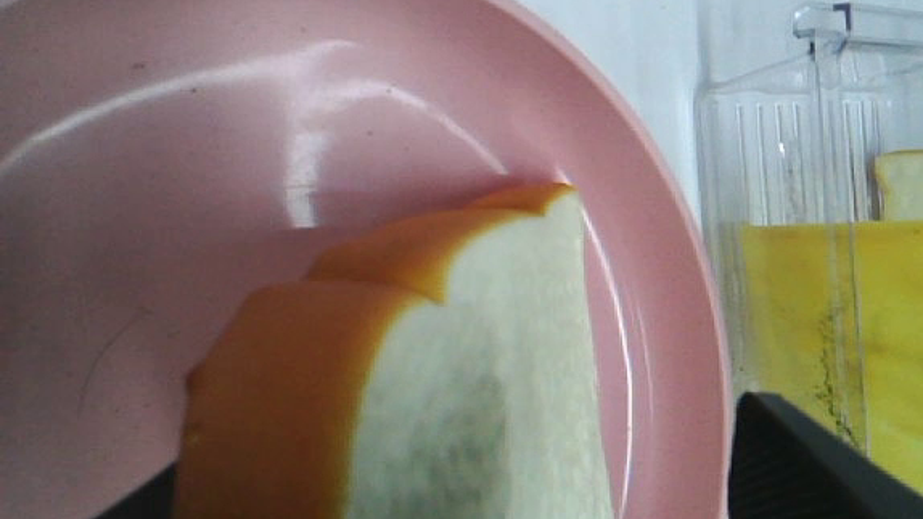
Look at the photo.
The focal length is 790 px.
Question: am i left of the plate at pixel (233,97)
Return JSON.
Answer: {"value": false}

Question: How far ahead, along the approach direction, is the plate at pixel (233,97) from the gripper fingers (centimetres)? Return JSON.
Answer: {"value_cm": 5.5}

